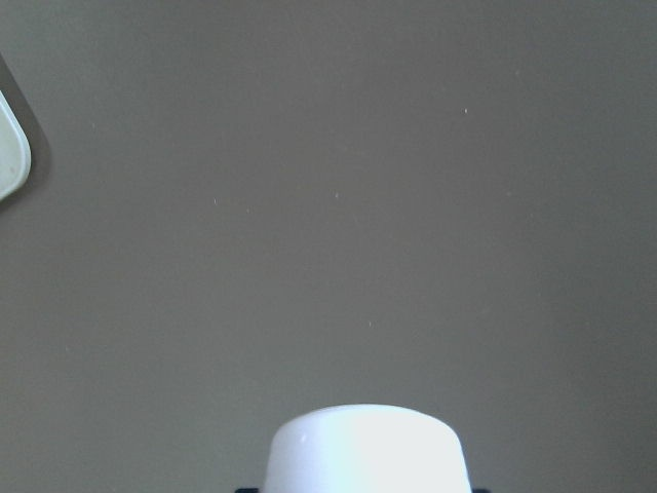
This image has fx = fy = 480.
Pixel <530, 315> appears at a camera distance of 32.6 cm.
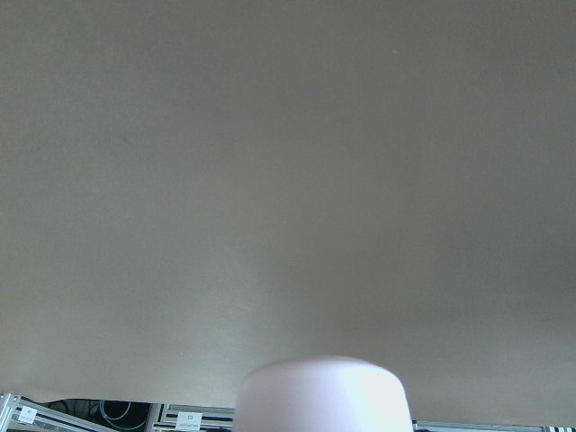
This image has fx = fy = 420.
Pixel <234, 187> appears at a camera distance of 21.4 cm.
